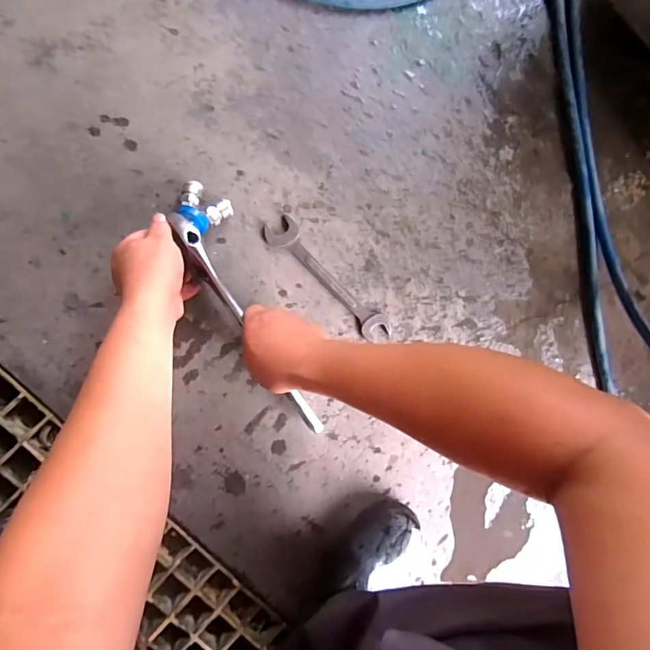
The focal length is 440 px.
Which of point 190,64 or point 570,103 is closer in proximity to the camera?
point 190,64

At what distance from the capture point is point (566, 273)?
60.5 centimetres

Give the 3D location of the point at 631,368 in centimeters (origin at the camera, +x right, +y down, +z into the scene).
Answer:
(43.8, 6.0, 63.6)

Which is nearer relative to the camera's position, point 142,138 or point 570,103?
point 142,138

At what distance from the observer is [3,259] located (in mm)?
498

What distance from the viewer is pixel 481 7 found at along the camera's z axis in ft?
1.842

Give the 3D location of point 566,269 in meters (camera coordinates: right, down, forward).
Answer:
(0.334, -0.078, 0.604)

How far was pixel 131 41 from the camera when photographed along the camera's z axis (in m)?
0.505

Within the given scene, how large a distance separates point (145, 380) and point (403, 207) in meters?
0.376

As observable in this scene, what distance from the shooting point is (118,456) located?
0.319 m

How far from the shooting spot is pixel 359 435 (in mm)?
577

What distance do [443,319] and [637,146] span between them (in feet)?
1.242

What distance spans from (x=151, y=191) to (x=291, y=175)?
16.7 cm

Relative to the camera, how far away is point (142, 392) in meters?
0.352

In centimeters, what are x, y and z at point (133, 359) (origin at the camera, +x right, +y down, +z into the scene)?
(-15.4, 2.7, 35.7)

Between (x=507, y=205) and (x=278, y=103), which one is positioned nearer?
(x=278, y=103)

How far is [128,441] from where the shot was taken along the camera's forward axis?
32.8 cm

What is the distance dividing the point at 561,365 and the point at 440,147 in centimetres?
34.1

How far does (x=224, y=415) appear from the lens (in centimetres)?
54.9

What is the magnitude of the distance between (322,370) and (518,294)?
348 mm

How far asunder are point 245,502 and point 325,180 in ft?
1.352
